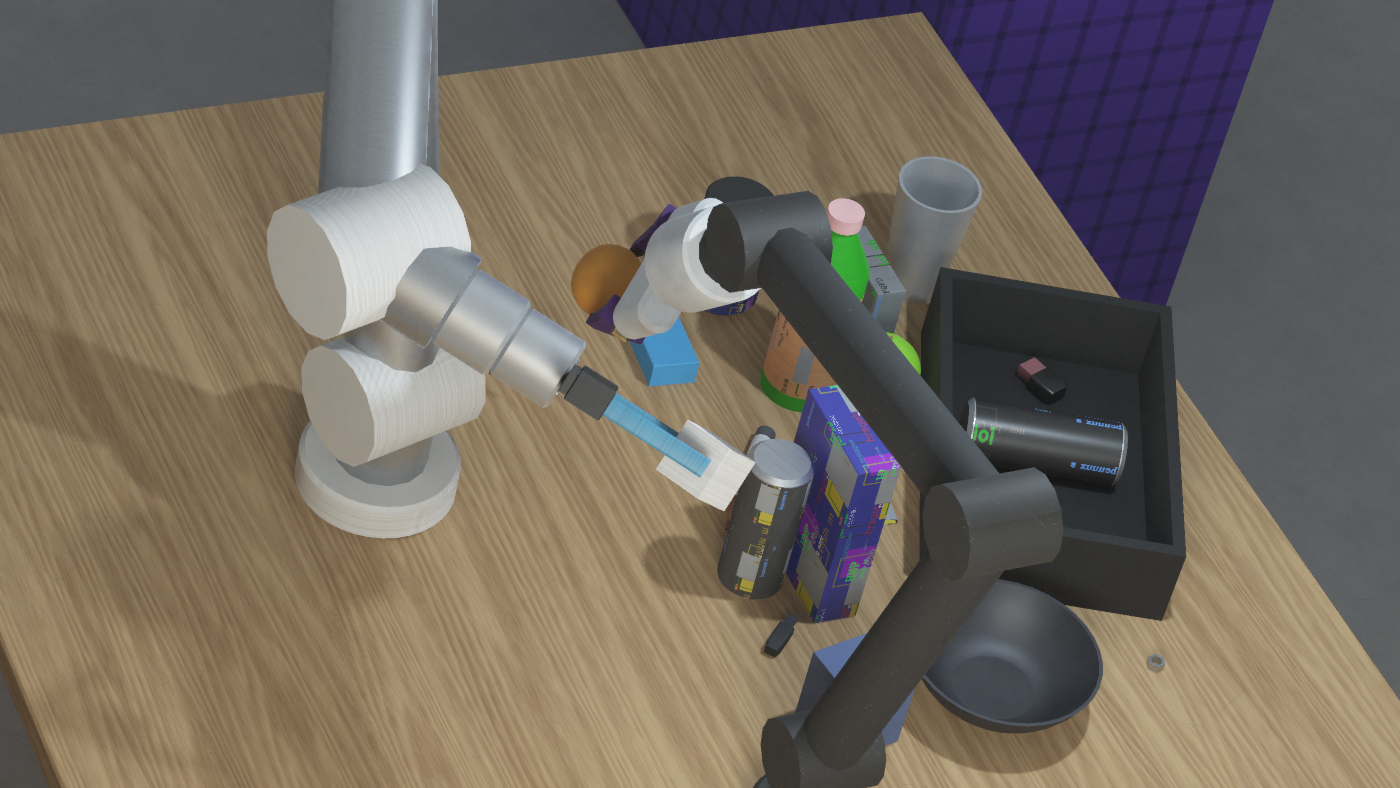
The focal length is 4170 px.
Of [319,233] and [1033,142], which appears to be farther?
[1033,142]

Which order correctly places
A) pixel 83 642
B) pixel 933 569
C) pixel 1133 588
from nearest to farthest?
pixel 933 569, pixel 83 642, pixel 1133 588

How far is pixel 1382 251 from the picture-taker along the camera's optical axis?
473.6 cm

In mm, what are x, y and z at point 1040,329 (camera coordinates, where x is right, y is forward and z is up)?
(289, 3536, 55)

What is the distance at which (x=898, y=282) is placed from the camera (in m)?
3.490

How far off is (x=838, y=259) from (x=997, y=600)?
1.001ft

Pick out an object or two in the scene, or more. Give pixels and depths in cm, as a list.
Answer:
- nut [1156, 660]: 331.8 cm
- plug [1042, 381]: 351.0 cm

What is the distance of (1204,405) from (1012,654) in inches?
49.12

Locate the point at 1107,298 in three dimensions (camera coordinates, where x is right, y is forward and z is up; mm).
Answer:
(344, 3518, 81)

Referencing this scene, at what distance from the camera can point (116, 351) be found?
11.012 feet

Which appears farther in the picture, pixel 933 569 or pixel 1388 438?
pixel 1388 438

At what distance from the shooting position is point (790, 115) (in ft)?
12.266

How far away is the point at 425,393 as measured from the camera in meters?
3.190

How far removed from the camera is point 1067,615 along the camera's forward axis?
3278 millimetres

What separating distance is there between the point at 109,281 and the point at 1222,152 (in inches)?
70.16

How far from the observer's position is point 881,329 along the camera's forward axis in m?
2.894

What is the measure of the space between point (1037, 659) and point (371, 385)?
0.571m

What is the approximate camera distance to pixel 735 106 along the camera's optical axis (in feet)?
12.249
